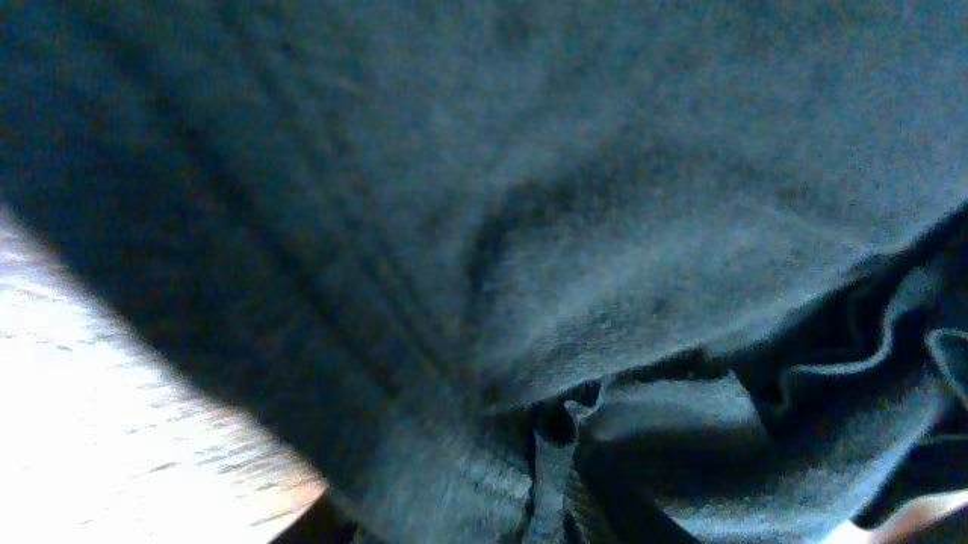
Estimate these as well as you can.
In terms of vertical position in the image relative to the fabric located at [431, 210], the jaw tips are further down.
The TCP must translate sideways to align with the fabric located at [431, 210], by 0.7cm to the left.
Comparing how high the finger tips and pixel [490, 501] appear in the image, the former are higher.
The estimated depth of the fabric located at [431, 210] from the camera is 7.4cm.
